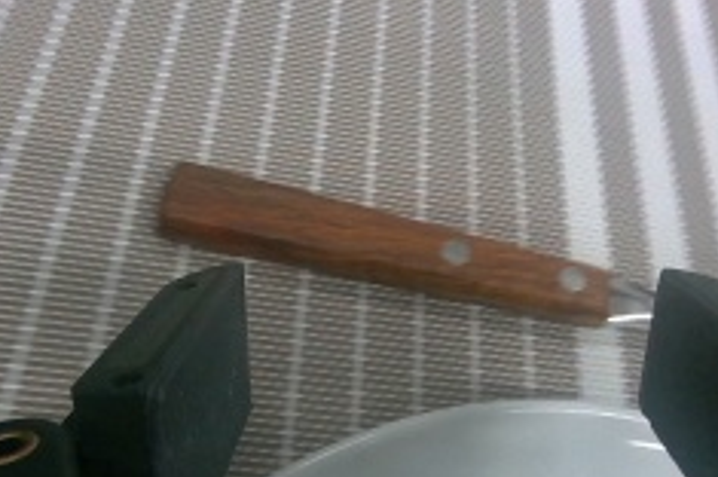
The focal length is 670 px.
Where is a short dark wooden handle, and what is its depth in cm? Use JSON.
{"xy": [252, 218], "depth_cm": 13.5}
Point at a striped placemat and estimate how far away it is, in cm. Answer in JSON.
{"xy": [597, 99], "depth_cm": 18.7}
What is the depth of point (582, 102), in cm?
18.4
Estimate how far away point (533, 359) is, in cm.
14.7
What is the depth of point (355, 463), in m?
0.11
